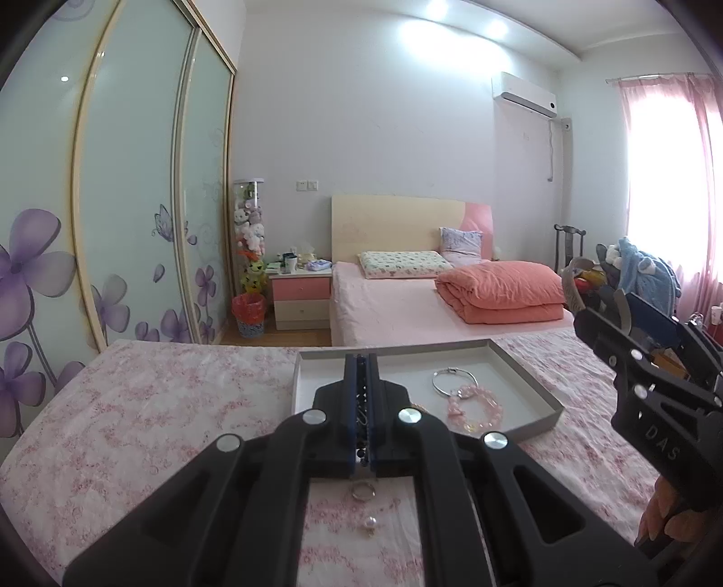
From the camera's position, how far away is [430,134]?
6.896ft

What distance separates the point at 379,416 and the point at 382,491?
205 mm

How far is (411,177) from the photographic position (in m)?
2.21

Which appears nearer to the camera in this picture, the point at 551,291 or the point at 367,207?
the point at 551,291

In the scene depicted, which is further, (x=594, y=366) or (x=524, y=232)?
(x=524, y=232)

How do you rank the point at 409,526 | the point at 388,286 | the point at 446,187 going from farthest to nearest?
the point at 446,187 > the point at 388,286 > the point at 409,526

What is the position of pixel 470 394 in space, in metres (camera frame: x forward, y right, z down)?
(0.348, 0.154, 0.140)

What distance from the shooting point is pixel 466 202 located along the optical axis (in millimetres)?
2337

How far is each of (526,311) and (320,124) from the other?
6.656 feet

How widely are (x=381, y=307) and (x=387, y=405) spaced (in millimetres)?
1377

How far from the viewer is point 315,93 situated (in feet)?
6.11

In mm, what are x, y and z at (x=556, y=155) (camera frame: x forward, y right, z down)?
(2275, 2222, -1581)

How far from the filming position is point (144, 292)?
3.250 feet

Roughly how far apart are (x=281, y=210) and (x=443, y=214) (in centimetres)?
138.1

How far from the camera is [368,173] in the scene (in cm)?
215.6

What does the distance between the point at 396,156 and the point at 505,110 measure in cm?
136.4

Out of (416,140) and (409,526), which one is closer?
(409,526)

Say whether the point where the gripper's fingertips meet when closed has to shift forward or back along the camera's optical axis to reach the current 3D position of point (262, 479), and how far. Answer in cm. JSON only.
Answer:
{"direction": "back", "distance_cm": 8.1}

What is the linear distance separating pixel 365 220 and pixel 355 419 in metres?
2.23

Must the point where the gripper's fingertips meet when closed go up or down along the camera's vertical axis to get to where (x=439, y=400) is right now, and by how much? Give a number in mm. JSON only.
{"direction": "down", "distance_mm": 108}

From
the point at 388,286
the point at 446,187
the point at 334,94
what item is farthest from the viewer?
the point at 446,187

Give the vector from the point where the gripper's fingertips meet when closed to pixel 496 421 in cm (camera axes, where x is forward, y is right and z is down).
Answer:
(16.0, 17.0, 12.4)

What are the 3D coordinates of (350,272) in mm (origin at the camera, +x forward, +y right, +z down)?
(2032, -70, -166)

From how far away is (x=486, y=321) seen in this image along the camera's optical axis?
125.5cm

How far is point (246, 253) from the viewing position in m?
2.02

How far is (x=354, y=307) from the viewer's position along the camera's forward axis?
1456 mm

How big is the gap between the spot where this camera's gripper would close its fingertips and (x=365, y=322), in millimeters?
1164
